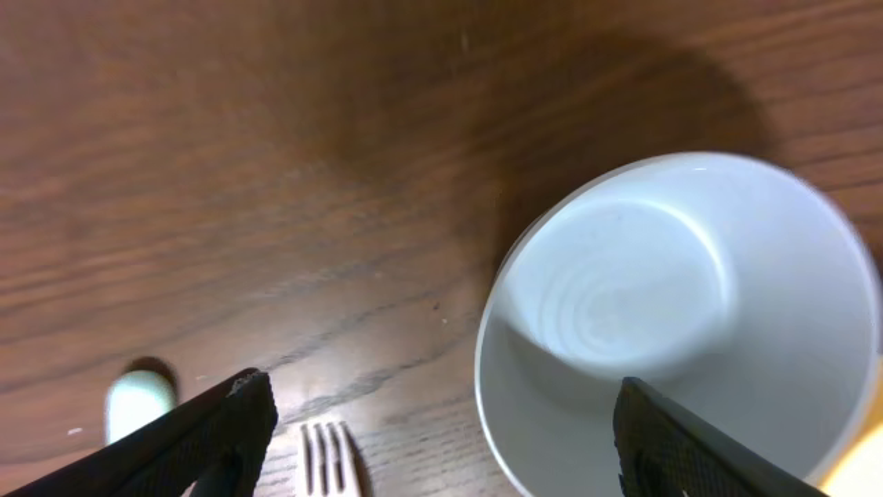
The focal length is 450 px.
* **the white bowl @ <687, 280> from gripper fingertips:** 12.8 centimeters
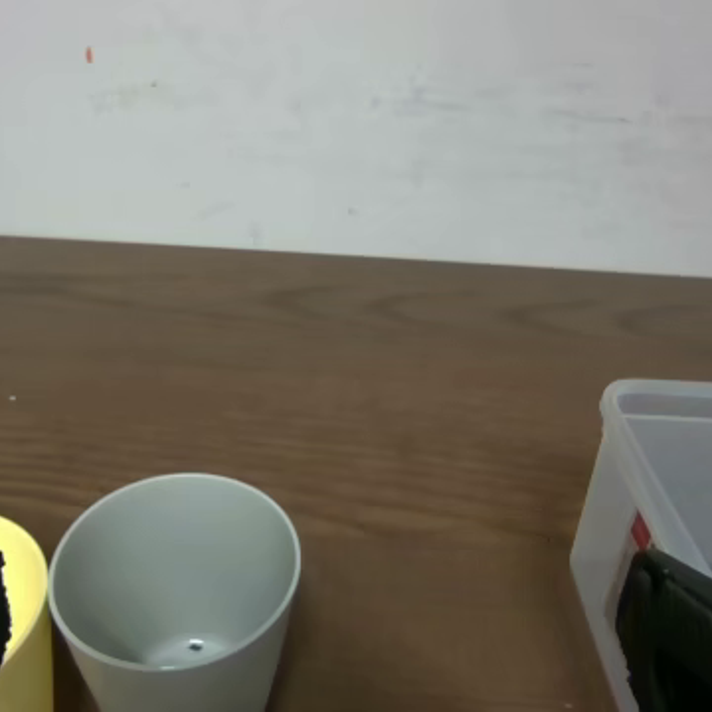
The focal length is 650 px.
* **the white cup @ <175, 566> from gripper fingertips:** 17.1 centimeters
